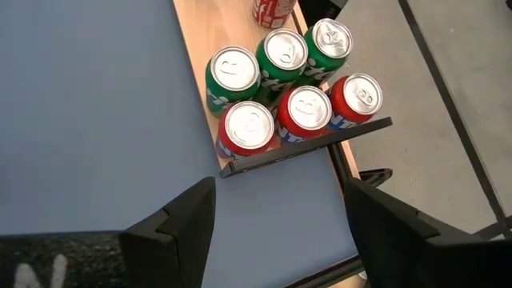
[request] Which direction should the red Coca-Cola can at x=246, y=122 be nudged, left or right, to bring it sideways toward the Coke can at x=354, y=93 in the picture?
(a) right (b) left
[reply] a
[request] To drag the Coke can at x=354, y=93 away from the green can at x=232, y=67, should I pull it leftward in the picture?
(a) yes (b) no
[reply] b
